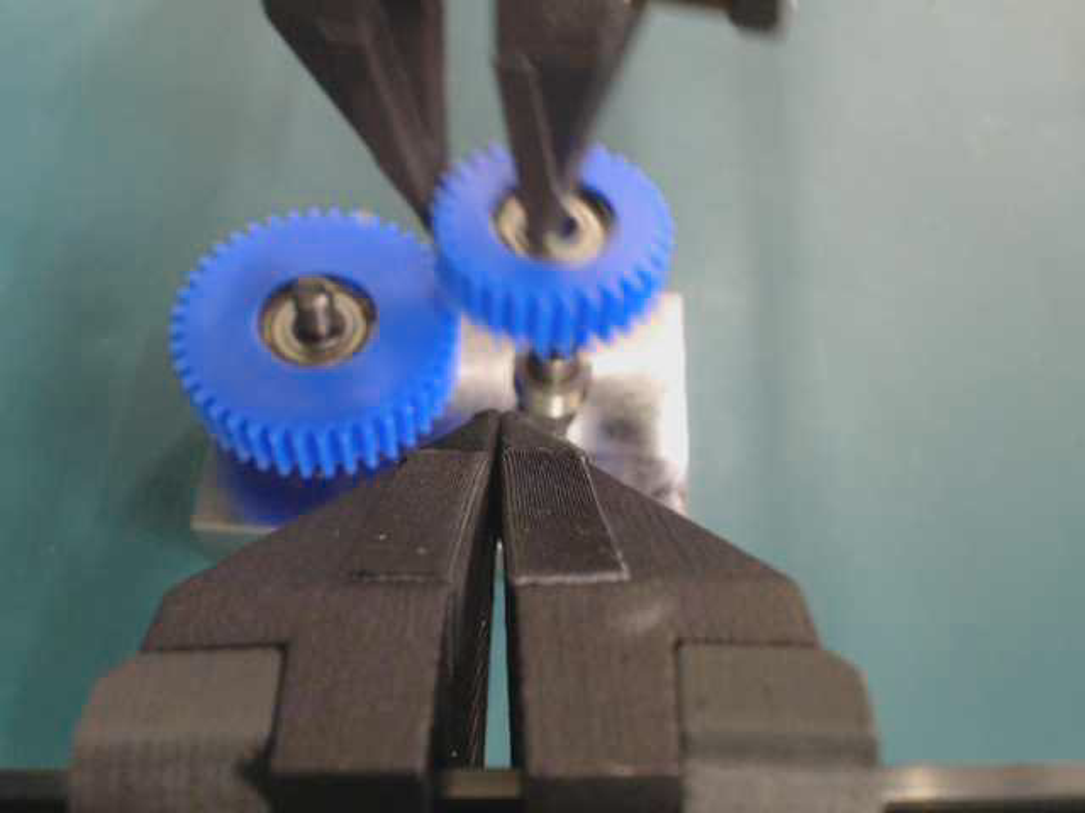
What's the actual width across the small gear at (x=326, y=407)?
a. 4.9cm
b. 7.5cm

b

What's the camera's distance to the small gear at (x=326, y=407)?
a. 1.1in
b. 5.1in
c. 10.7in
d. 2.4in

c

